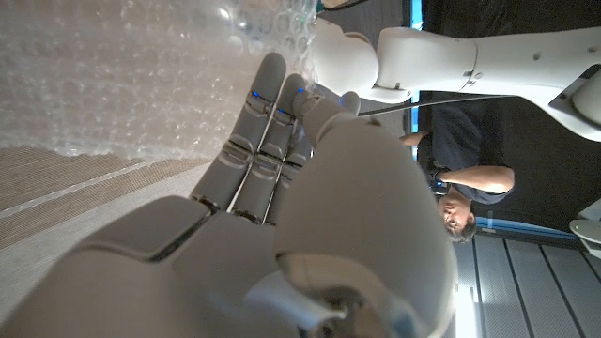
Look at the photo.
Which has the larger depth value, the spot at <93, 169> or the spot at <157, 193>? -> That would be the spot at <157, 193>.
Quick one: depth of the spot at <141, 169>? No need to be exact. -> Around 22 inches.
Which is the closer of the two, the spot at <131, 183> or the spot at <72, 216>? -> Pretty sure it's the spot at <72, 216>.
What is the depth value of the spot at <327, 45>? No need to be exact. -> The camera is 11 inches from the spot at <327, 45>.
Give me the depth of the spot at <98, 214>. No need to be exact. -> Depth: 19 inches.
